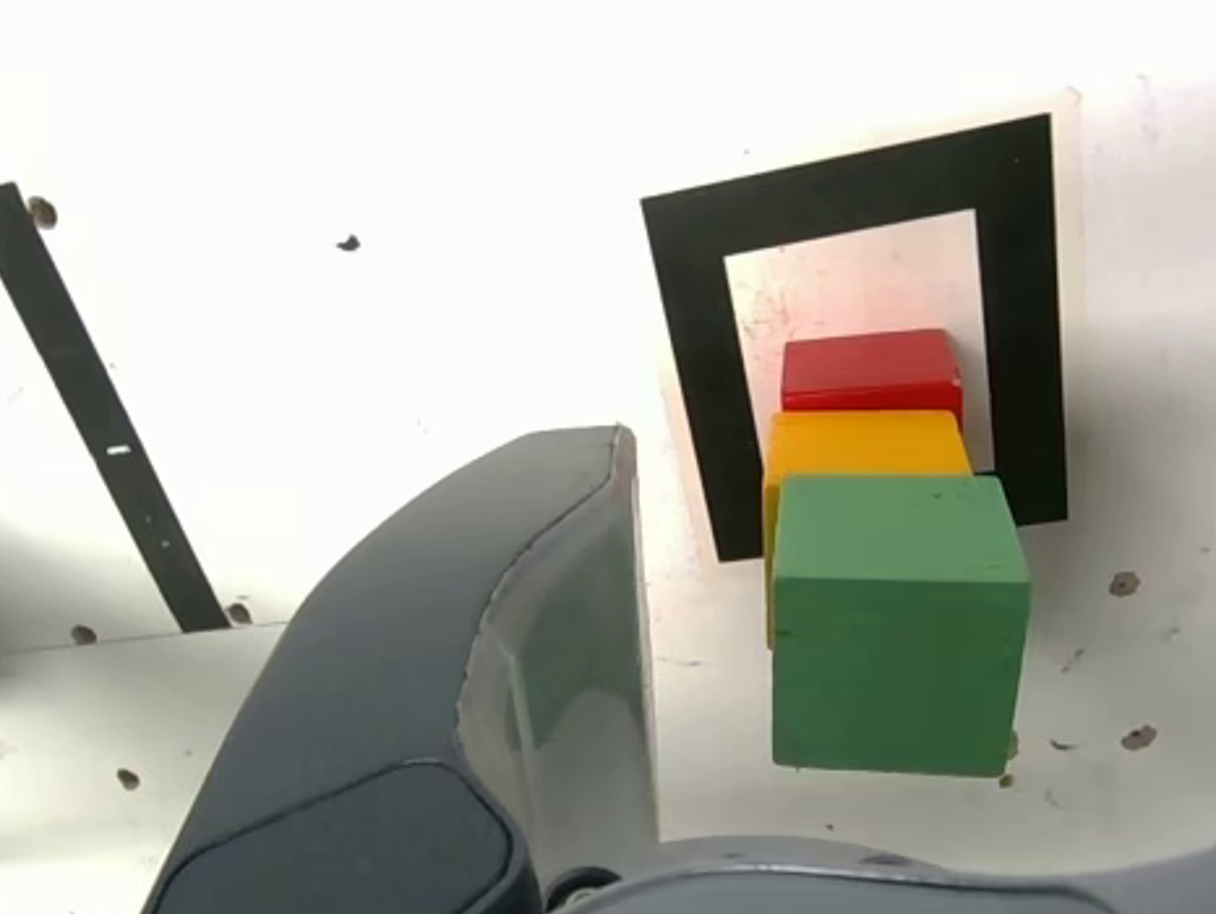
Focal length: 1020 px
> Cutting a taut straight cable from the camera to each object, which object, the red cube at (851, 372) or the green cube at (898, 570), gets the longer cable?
the red cube
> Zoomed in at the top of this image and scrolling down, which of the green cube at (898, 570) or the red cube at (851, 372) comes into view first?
the red cube
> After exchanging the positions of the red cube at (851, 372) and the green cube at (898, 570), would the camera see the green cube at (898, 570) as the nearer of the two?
no
